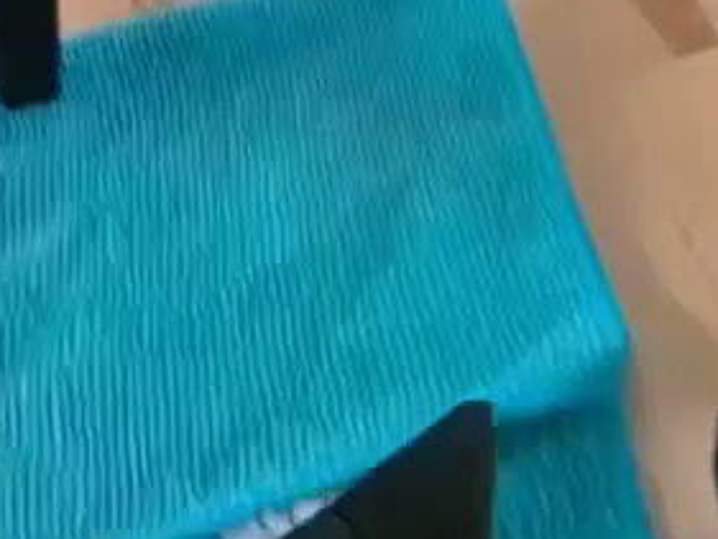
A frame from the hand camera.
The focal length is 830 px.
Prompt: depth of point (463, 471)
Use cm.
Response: 8.2 cm

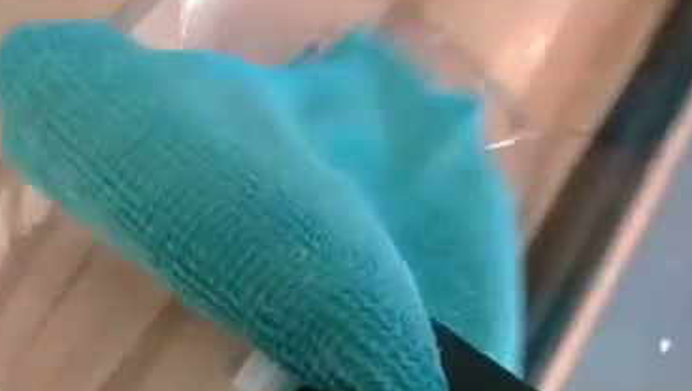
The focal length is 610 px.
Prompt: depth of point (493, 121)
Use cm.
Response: 23.4 cm

